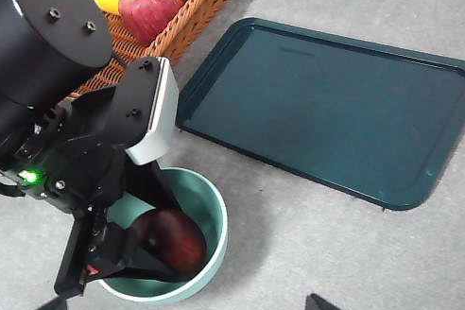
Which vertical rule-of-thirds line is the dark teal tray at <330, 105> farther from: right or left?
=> left
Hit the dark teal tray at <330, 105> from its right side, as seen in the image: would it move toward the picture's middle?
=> yes
